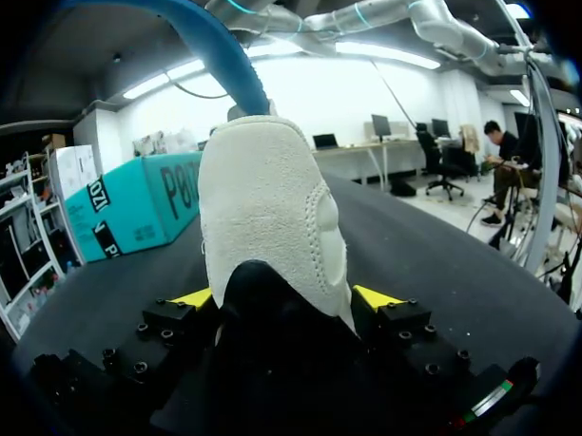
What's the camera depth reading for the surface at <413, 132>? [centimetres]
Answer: Roughly 319 centimetres from the viewpoint.
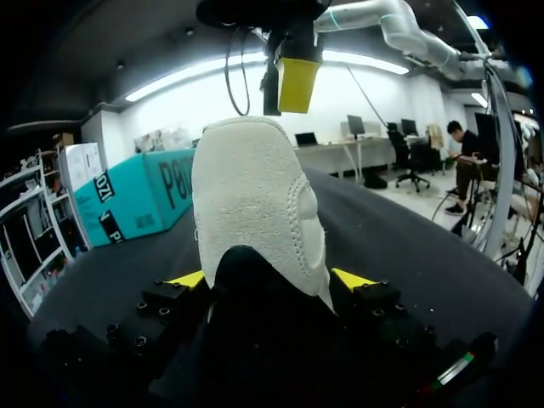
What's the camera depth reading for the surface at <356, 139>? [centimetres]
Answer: Roughly 283 centimetres from the viewpoint.
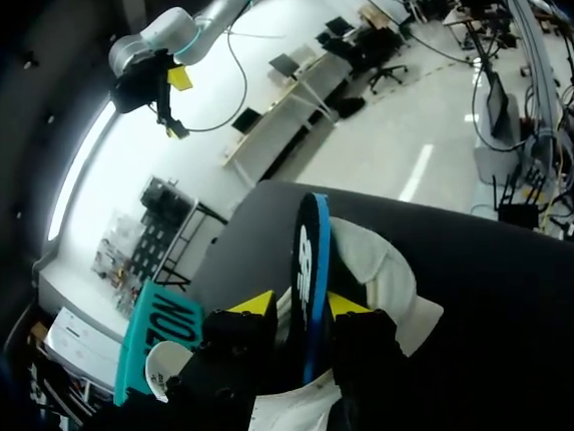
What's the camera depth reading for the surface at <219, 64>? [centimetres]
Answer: Roughly 238 centimetres from the viewpoint.
